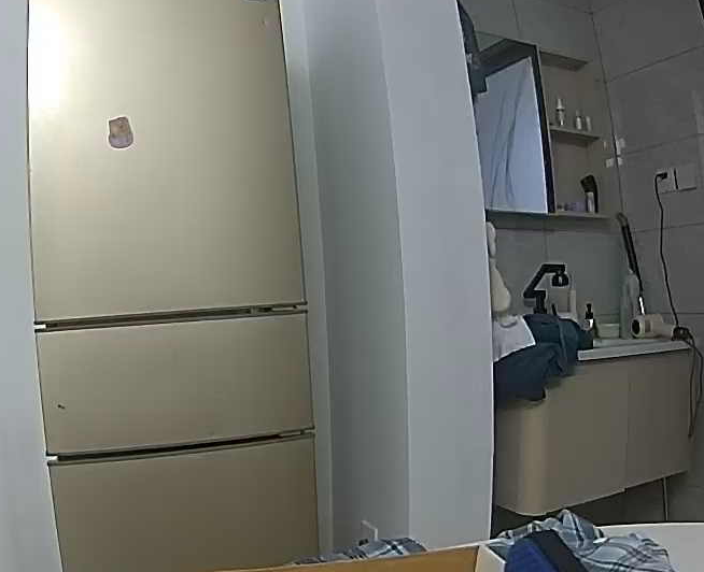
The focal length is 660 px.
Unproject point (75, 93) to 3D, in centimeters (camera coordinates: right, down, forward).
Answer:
(-51.1, -38.0, 114.7)

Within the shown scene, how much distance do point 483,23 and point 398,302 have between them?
4.086 ft

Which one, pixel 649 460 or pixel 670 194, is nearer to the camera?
pixel 649 460

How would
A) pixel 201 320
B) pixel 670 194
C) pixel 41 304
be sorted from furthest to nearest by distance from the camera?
pixel 670 194
pixel 201 320
pixel 41 304

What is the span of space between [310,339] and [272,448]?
64.1cm

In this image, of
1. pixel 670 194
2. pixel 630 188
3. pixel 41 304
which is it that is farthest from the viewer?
pixel 630 188

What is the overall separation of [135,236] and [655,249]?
1845mm

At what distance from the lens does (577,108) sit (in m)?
2.312

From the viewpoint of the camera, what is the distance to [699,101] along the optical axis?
201.7 cm

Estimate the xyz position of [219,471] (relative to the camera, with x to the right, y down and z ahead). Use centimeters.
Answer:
(-25.1, 35.7, 122.1)

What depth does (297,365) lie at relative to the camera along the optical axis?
129.9cm

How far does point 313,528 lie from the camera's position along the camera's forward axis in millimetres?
1295

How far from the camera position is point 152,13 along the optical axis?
3.981 feet

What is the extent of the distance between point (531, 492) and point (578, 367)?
0.345m

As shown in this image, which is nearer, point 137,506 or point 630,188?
point 137,506

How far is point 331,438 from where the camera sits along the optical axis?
74.40 inches

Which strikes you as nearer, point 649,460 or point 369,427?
point 369,427

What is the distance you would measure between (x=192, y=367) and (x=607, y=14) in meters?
2.162

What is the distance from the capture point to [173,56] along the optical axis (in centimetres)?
122.7

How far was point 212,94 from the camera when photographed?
1.255 metres

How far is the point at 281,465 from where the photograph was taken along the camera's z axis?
1272 millimetres

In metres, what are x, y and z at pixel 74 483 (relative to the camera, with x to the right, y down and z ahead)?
(-0.507, 0.366, 1.110)

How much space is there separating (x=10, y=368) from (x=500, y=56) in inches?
74.55
